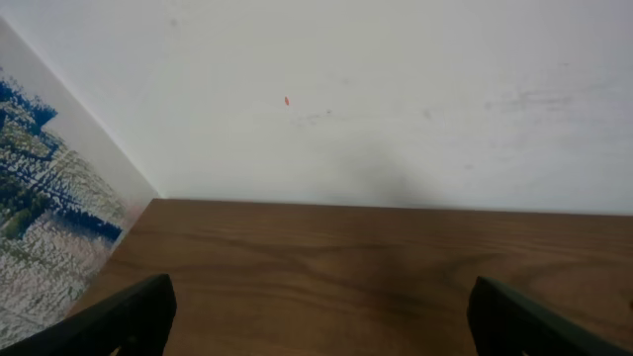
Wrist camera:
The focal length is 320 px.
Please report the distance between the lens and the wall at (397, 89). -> approx. 0.378 m
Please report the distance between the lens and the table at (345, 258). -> approx. 0.430 m
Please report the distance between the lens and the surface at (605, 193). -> approx. 0.407 m
